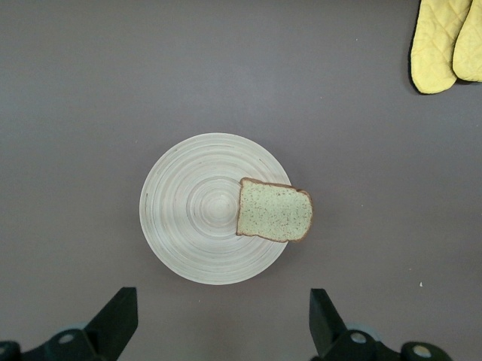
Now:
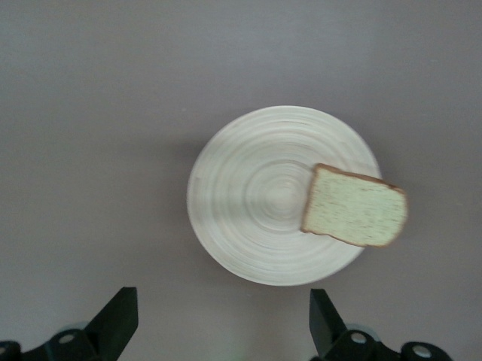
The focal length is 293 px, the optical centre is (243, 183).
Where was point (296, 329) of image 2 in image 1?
[244, 330]
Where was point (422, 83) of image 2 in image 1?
[315, 113]
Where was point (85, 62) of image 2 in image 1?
[57, 107]
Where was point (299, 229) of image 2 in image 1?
[235, 233]
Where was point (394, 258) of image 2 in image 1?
[318, 255]
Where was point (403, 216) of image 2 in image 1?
[310, 212]
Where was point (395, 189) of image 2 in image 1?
[301, 192]
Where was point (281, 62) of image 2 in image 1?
[209, 102]
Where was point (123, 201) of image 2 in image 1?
[86, 220]
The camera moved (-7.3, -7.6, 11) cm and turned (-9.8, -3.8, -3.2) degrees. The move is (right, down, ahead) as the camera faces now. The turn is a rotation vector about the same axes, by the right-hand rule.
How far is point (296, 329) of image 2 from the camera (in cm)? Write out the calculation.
In image 1: (244, 330)
Lens distortion: small
Corrected for the turn = (244, 330) rotated by (9.8, 3.8, 3.2) degrees = (256, 272)
Shift in y = 272 − 329 = -57 px
Pixels from centre = 272 − 183 = 89 px
Depth = (focal length × move down − pixels from centre × move ahead) / shift = (293 × (-7.6) − 89 × 11) / (-57) = (-2226.8 − 979) / (-57) = -3205.8 / (-57) = 56.2 cm
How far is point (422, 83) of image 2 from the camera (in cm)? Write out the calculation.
In image 1: (315, 113)
Lens distortion: small
Corrected for the turn = (315, 113) rotated by (9.8, 3.8, 3.2) degrees = (346, 60)
Shift in x = 346 − 422 = -76 px
Pixels from centre = 346 − 243 = 103 px
Depth = (focal length × move right − pixels from centre × move ahead) / shift = (293 × (-7.3) − 103 × 11) / (-76) = (-2138.9 − 1133) / (-76) = -3271.9 / (-76) = 43.1 cm
